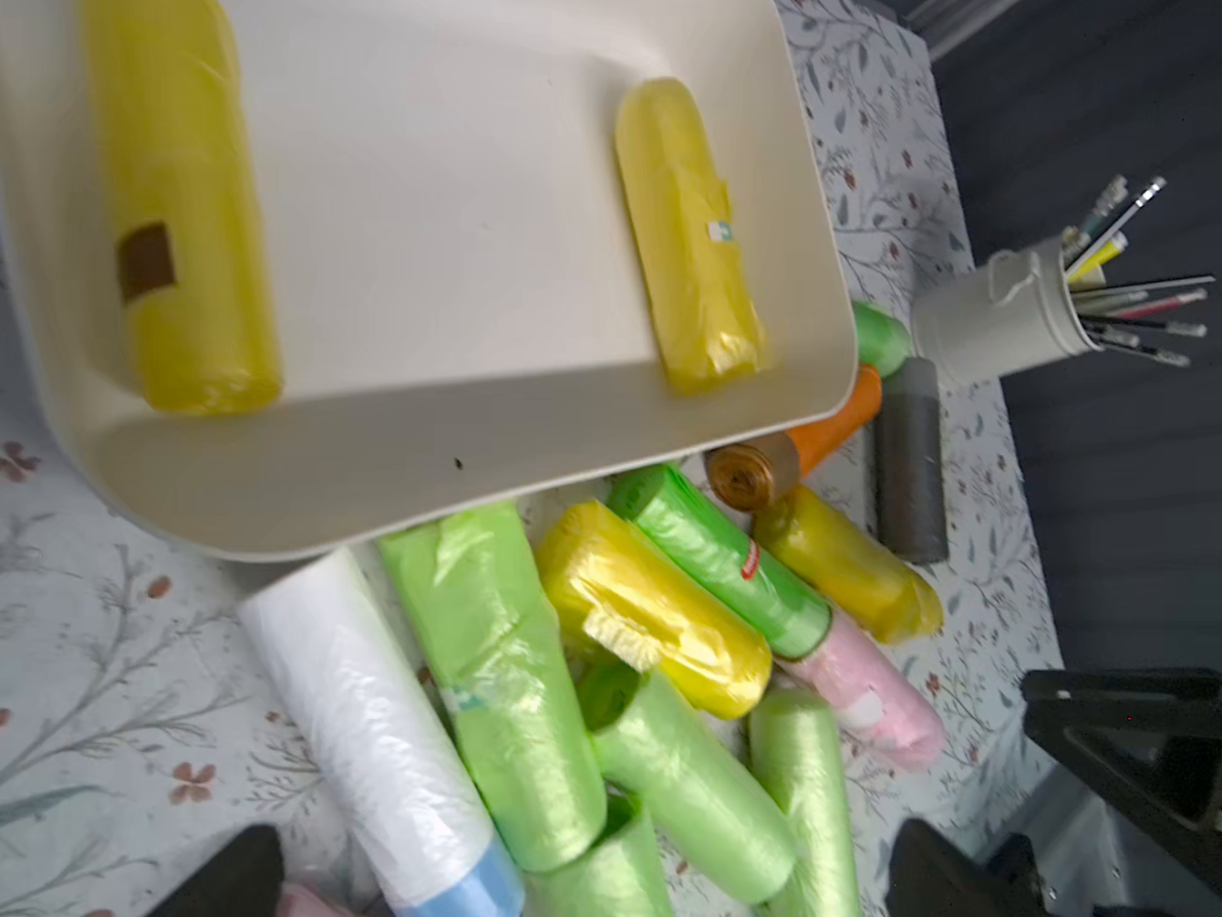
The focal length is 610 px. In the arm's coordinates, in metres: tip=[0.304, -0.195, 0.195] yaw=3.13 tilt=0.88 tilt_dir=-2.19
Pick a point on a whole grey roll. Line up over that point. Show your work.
Whole grey roll: pixel (907, 462)
Where the gripper would land: (350, 746)
Error right in the picture ≈ 0.387 m
Error up in the picture ≈ 0.154 m
Picture right, in the arm's axes = (cos(yaw), sin(yaw)) = (cos(3.13), sin(3.13)) = (-1.000, 0.012)
Picture up, in the arm's axes = (-sin(yaw), cos(yaw)) = (-0.012, -1.000)
Move = error right * picture right + error up * picture up = 0.387 * (-1.000, 0.012) + 0.154 * (-0.012, -1.000) = (-0.389, -0.149) m
New position = tip + move = (0.304, -0.195) + (-0.389, -0.149) = (-0.085, -0.344) m
Distance to move = sqrt((-0.389)^2 + (-0.149)^2) = 0.417 m
Already lined up (within 0.02 m)? 0.417 >= 0.02, so no
